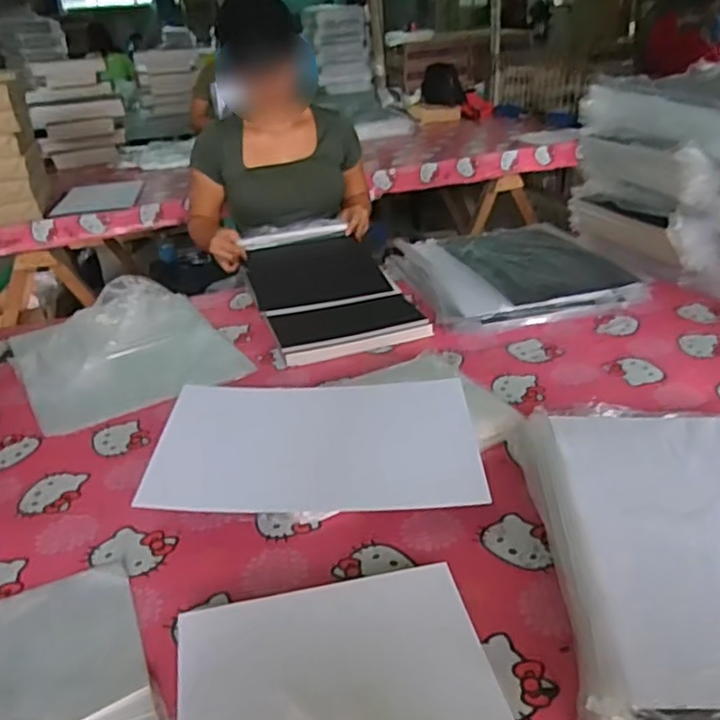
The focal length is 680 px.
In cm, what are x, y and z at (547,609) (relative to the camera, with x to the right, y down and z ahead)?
(17.2, 22.9, 61.9)

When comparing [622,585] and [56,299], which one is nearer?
[622,585]

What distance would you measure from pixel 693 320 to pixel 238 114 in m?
1.091

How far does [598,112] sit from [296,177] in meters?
0.719

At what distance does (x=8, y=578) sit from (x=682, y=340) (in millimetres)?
1001

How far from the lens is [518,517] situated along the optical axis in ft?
2.446

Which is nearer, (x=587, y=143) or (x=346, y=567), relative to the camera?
(x=346, y=567)

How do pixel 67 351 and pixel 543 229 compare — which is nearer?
pixel 67 351

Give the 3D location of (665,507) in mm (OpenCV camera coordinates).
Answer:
(296, 143, 654)

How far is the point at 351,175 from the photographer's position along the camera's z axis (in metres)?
1.777

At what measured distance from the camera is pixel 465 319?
1127 mm

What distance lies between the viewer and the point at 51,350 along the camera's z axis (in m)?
1.141

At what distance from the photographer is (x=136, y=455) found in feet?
2.985

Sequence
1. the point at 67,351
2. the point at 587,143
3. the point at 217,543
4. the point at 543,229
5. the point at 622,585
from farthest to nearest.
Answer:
the point at 543,229 → the point at 587,143 → the point at 67,351 → the point at 217,543 → the point at 622,585

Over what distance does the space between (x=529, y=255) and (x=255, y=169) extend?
2.343 feet

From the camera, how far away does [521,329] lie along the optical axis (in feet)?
3.787

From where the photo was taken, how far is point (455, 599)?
2.020ft

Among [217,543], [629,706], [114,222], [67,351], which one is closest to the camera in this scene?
[629,706]

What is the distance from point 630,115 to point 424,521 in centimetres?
93.7

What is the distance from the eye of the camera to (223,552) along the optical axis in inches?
28.72

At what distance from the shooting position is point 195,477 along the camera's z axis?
797mm

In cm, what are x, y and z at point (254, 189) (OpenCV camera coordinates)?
(-26.1, -42.1, 166.3)

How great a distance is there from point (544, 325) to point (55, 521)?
2.662ft
